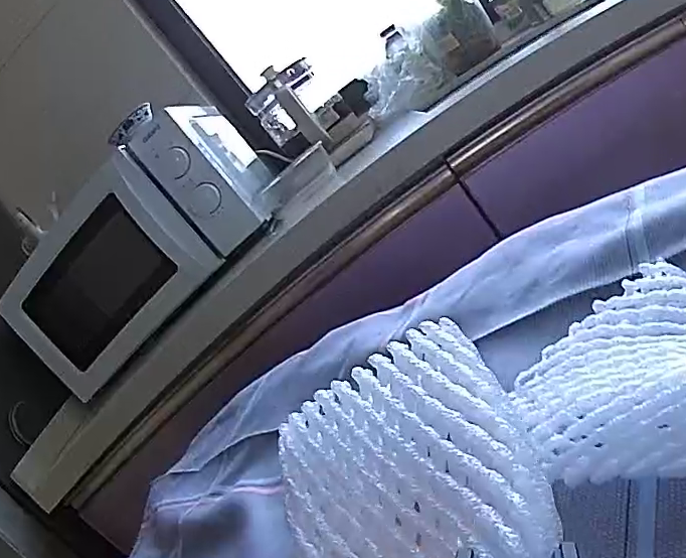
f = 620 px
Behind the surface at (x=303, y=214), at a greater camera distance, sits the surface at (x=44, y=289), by 8.7 inches.
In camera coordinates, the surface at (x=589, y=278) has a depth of 11.4 inches.
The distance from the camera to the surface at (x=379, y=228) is 28.0 inches.
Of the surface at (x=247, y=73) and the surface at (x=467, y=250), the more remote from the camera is the surface at (x=247, y=73).
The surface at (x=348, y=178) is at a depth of 28.2 inches.
